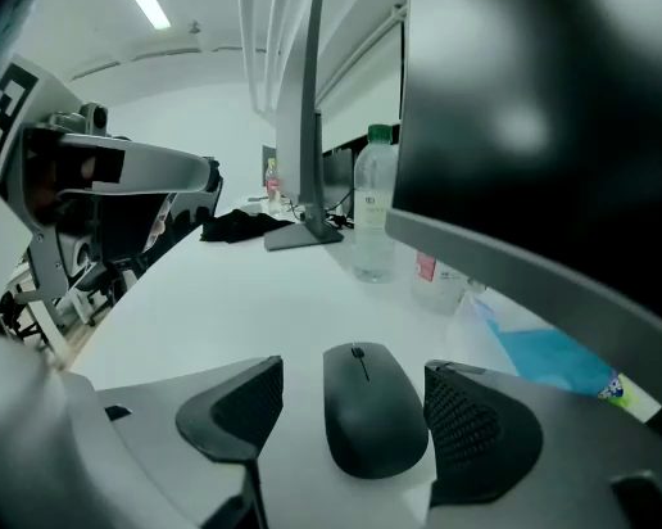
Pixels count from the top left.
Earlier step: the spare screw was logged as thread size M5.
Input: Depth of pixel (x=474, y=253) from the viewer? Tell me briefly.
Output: Measured from the camera, pixel (x=474, y=253) is 5.7 centimetres away.
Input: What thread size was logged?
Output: The logged thread size was M5.
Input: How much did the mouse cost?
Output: I can't tell the mouse's price from a photo.
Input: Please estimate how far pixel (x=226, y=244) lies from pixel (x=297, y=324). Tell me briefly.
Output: The segment joining pixel (x=226, y=244) and pixel (x=297, y=324) has a length of 37.8 centimetres.
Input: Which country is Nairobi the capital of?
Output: Nairobi is the capital of Kenya.
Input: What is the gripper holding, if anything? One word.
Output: Nothing
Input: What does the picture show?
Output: A gripper's two jaws are open on either side of a dark computer mouse on a white desk, with monitors and bottles nearby.
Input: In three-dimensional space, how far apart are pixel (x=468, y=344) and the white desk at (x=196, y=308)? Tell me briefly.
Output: distance from pixel (x=468, y=344) to the white desk at (x=196, y=308) is roughly 30.6 centimetres
